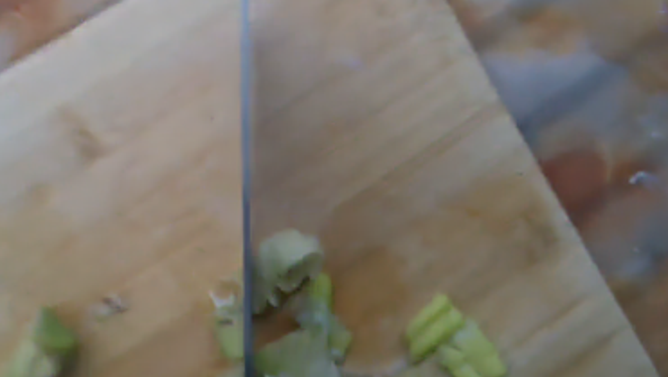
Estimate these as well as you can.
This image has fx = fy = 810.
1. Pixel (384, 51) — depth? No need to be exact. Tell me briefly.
Estimated at 282 mm.
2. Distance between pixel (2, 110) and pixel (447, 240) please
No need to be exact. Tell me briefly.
Around 158 mm, point to point.
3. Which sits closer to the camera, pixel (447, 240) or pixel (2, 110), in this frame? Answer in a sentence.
Pixel (2, 110) is closer.
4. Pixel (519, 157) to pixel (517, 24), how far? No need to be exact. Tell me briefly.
About 52 mm.
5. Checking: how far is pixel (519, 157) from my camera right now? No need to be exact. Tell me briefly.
300 mm or so.
